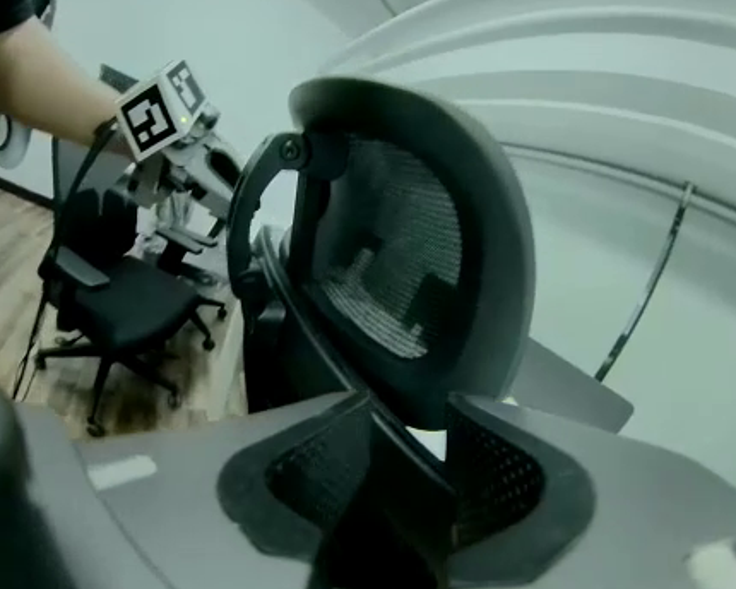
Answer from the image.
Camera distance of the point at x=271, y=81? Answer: around 173.3 cm
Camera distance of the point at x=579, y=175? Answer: around 80.8 cm
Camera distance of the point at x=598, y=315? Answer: around 70.9 cm
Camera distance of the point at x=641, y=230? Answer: around 60.8 cm
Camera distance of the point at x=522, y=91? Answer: around 86.5 cm
